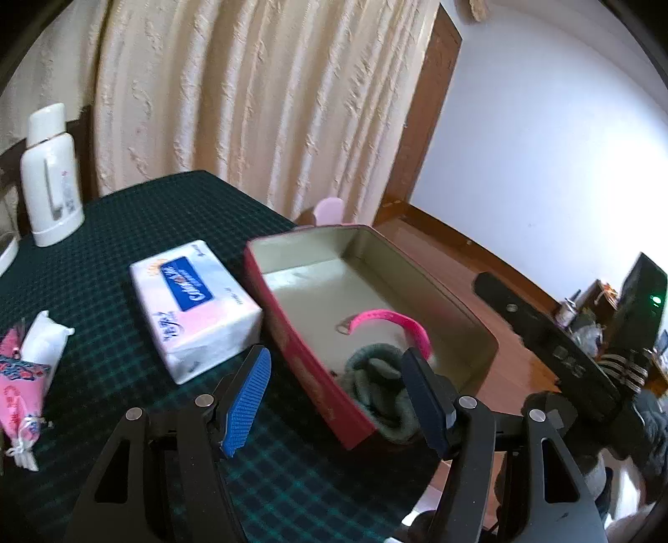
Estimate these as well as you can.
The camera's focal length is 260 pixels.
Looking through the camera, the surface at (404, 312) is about 31.6 centimetres away.
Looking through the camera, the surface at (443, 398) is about 7.3 centimetres away.
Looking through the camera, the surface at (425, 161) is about 216.8 centimetres away.
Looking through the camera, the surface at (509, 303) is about 14.2 centimetres away.
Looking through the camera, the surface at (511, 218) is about 192.0 centimetres away.
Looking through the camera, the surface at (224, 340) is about 19.5 centimetres away.
